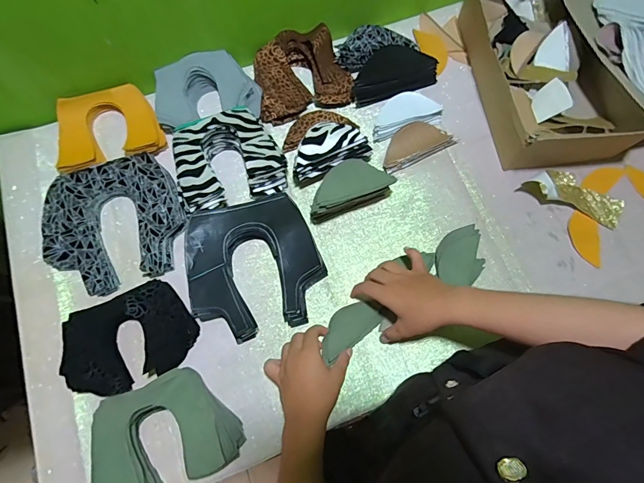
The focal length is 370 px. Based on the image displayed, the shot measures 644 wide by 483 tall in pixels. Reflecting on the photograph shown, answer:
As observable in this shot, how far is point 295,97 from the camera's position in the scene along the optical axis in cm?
61.1

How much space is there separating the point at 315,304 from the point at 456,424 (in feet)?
1.031

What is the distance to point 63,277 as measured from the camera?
55.8 centimetres

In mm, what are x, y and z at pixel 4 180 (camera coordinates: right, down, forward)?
(-481, -93, 606)

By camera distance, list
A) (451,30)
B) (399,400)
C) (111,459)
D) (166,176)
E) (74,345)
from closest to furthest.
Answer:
(399,400) < (111,459) < (74,345) < (166,176) < (451,30)

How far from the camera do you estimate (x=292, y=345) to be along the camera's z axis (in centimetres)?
48.6

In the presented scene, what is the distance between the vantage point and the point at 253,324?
51.3cm

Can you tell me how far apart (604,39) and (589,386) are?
0.587 meters

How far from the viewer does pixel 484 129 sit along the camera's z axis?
60.1 centimetres

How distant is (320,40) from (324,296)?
0.411m

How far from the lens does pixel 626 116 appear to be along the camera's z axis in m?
0.512

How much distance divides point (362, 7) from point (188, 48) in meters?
0.310

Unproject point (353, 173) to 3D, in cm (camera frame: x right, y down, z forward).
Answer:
(4.7, -9.7, 52.6)

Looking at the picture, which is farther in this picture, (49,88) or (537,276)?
(49,88)

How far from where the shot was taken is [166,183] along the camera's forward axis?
0.569 m

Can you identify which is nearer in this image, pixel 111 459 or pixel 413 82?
pixel 111 459

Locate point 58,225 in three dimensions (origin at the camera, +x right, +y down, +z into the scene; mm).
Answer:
(-374, -23, 561)

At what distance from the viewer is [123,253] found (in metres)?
0.589

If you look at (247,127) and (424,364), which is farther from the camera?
(247,127)

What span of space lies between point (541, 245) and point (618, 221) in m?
0.127

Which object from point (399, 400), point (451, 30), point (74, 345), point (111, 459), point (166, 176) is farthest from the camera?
point (451, 30)

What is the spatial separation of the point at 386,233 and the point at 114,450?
44.5cm

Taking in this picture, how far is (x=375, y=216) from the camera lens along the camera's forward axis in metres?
0.573
